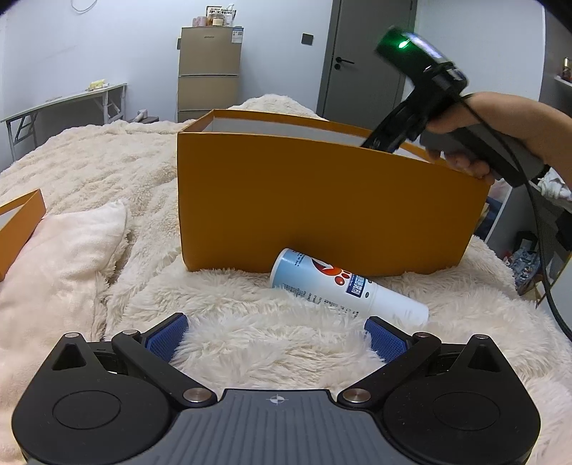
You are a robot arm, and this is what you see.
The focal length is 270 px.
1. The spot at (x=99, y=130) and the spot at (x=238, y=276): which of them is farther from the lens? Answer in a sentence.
Between the spot at (x=99, y=130) and the spot at (x=238, y=276), the greater distance from the camera belongs to the spot at (x=99, y=130).
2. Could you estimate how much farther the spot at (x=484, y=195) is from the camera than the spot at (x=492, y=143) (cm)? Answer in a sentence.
How much farther the spot at (x=484, y=195) is than the spot at (x=492, y=143) from the camera: 5.9 cm.
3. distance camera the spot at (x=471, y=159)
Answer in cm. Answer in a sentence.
The depth at the spot at (x=471, y=159) is 17.9 cm.
